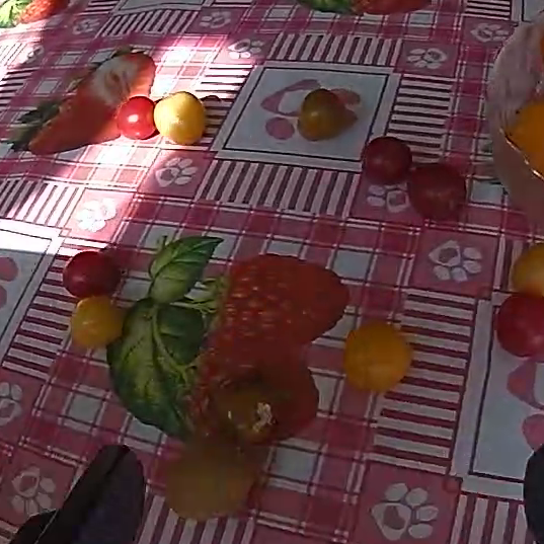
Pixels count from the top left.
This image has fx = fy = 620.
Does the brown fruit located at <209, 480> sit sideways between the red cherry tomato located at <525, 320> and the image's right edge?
No
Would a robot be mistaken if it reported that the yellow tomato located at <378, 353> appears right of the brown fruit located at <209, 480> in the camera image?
No
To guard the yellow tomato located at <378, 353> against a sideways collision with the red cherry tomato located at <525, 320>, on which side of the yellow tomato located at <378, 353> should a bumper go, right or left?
Right
